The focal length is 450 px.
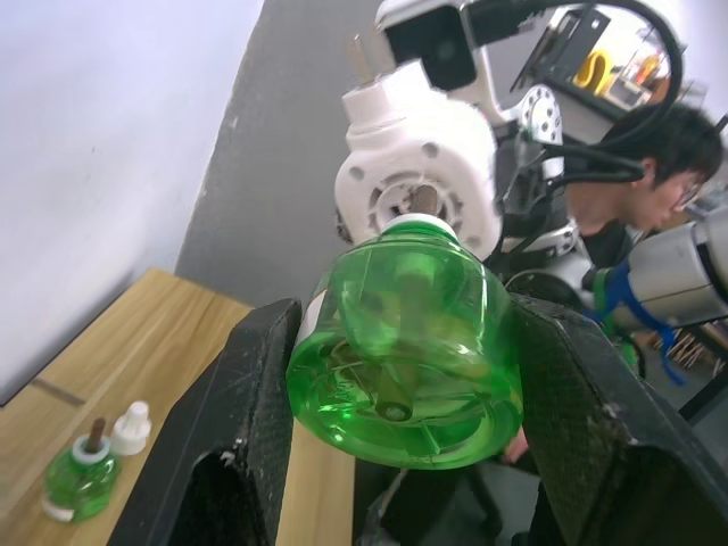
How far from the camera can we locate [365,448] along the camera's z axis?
0.09m

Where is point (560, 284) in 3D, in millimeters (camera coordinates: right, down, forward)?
(138, 8, 314)

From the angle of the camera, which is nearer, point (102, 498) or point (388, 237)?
point (388, 237)

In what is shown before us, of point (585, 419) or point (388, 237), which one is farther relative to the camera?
point (388, 237)

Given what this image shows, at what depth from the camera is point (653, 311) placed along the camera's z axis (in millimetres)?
285

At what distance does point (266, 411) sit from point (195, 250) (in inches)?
29.49

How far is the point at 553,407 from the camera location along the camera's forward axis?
71 millimetres

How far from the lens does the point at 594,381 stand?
0.06 meters

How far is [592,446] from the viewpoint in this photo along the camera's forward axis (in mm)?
61

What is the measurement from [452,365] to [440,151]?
0.09m

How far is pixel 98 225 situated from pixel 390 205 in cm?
38.2

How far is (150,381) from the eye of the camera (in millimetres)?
413

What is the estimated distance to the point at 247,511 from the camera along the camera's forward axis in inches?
2.44

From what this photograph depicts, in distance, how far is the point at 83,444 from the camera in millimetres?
286

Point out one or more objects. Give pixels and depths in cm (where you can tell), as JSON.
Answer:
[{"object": "small white cap", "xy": [131, 423], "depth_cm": 32.9}, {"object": "bottle", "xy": [405, 341], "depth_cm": 7.3}, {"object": "person", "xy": [648, 170]}]

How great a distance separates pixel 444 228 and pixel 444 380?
0.04 m

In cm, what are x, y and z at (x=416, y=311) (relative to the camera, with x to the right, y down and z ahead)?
(0.9, 0.7, 7.8)
